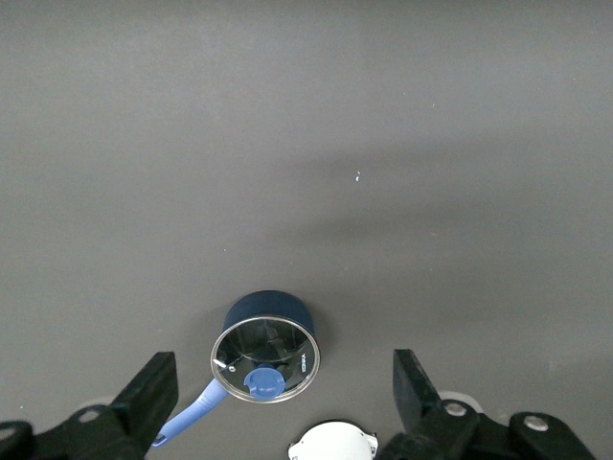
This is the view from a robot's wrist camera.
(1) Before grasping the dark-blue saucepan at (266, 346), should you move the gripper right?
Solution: no
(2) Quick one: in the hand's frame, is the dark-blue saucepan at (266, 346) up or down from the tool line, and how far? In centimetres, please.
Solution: down: 15.5 centimetres
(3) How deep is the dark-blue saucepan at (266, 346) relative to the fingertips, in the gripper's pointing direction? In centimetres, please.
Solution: around 41.8 centimetres
